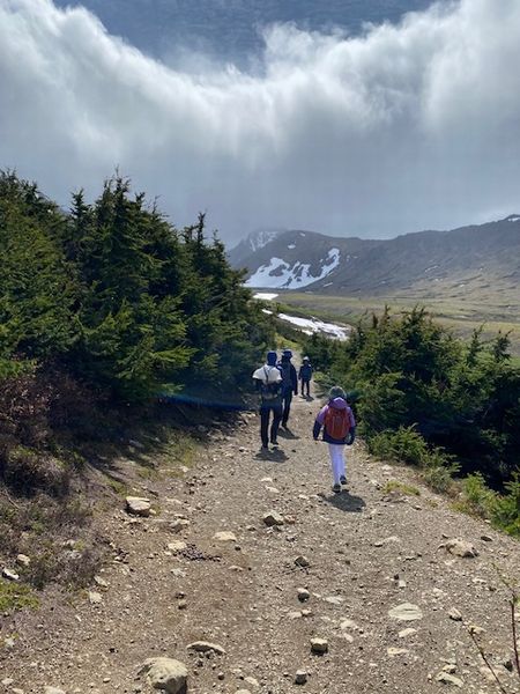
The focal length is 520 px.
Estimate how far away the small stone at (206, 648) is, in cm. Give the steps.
Endpoints: (186, 646), (225, 651)
True size ≈ 39.5 cm
Apparent size = √((225 - 186)² + (651 - 646)²) = 39 px
Depth = focal length · true size / apparent size = 520 · 39.5 / 39 = 526.7 cm
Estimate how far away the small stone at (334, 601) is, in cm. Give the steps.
Endpoints: (324, 598), (343, 601)
True size ≈ 23.6 cm
Apparent size = √((343 - 324)² + (601 - 598)²) = 19 px
Depth = focal length · true size / apparent size = 520 · 23.6 / 19 = 645.9 cm
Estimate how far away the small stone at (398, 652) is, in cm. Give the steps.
Endpoints: (386, 652), (408, 651)
True size ≈ 22.9 cm
Apparent size = √((408 - 386)² + (652 - 651)²) = 22 px
Depth = focal length · true size / apparent size = 520 · 22.9 / 22 = 541.3 cm
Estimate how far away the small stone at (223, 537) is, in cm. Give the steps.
Endpoints: (214, 536), (236, 537)
True size ≈ 36.4 cm
Apparent size = √((236 - 214)² + (537 - 536)²) = 22 px
Depth = focal length · true size / apparent size = 520 · 36.4 / 22 = 860.4 cm
